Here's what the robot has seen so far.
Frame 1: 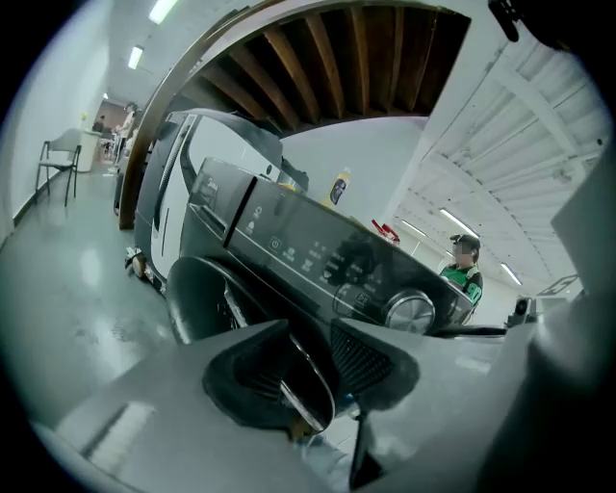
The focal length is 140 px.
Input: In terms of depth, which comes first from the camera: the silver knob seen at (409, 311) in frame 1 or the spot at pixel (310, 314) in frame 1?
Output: the silver knob seen at (409, 311) in frame 1
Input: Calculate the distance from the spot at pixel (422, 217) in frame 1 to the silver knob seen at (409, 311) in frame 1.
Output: approx. 4.138 m
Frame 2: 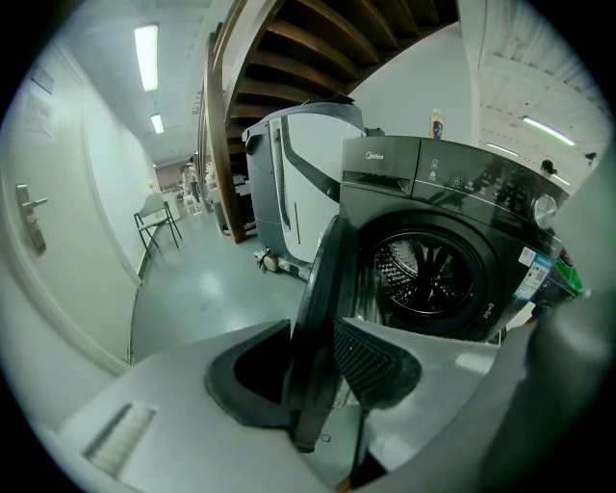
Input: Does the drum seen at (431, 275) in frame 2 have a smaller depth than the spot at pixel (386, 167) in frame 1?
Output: yep
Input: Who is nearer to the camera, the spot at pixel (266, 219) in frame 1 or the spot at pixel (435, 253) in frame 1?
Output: the spot at pixel (266, 219) in frame 1
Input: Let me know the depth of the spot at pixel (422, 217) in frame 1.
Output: approx. 3.113 m
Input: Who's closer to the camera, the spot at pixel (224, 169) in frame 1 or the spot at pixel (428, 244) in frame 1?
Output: the spot at pixel (224, 169) in frame 1
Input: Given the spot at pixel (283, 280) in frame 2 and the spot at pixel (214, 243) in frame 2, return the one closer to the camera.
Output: the spot at pixel (283, 280) in frame 2
